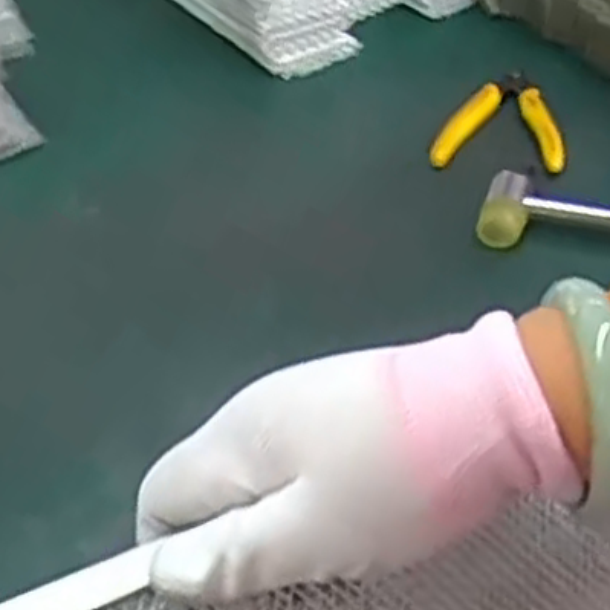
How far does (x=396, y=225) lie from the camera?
0.627 meters

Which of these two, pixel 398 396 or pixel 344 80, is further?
pixel 344 80

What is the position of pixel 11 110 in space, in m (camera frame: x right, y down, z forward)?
(-0.196, -0.130, 0.691)

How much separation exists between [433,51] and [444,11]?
0.058 metres

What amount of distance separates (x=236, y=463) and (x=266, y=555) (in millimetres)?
28

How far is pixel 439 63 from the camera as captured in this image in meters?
0.723

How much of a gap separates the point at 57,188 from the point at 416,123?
0.239 m

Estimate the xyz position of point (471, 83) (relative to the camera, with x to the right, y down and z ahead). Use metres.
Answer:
(0.114, -0.152, 0.706)

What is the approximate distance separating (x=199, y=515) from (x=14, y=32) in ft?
1.376

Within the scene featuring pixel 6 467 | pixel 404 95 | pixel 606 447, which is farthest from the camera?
pixel 404 95

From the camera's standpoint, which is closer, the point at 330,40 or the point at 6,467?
the point at 6,467

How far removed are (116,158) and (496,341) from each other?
0.424 metres

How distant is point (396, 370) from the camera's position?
30.3 cm

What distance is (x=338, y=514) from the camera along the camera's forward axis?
28.4 centimetres

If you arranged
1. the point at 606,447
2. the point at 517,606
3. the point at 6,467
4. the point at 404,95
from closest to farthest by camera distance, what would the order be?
the point at 606,447, the point at 517,606, the point at 6,467, the point at 404,95

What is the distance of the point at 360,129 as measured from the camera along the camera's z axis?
2.226 feet

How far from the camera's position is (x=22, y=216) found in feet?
2.123

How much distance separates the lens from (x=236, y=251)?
2.064 feet

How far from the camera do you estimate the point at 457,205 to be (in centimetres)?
61.9

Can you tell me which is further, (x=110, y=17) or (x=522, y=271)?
(x=110, y=17)

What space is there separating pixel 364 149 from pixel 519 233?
13.8 cm

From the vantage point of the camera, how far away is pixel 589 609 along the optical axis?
0.350 metres

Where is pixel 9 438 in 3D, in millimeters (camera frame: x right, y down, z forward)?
(-164, 74, 582)
